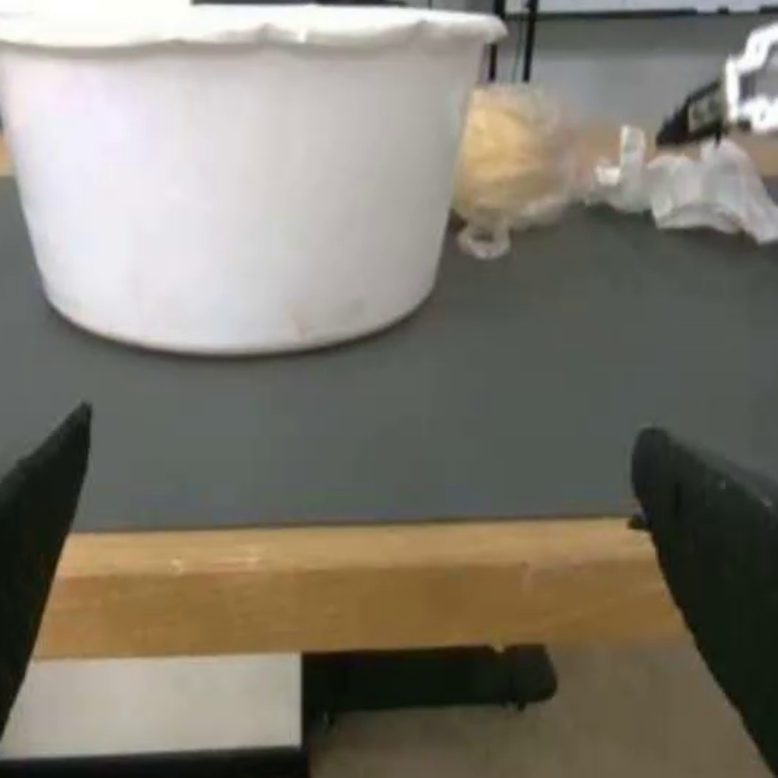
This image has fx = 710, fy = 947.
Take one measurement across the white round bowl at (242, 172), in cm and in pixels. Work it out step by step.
Real size ≈ 18.7 cm
Edges: (6, 143), (452, 198)
Apparent size = sqrt((452 - 6)^2 + (198 - 143)^2) = 449 px
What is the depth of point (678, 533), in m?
0.11
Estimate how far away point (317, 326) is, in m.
0.28
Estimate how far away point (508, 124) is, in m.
0.42
